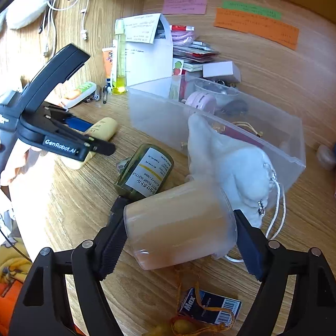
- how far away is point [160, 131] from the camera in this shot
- ~0.226 metres.
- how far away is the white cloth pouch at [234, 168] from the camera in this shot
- ~0.111 metres.
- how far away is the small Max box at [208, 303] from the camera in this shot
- ~0.089 metres.
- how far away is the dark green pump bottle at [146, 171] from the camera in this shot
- ~0.138 metres.
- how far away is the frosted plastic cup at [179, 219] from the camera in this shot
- ~0.090 metres.
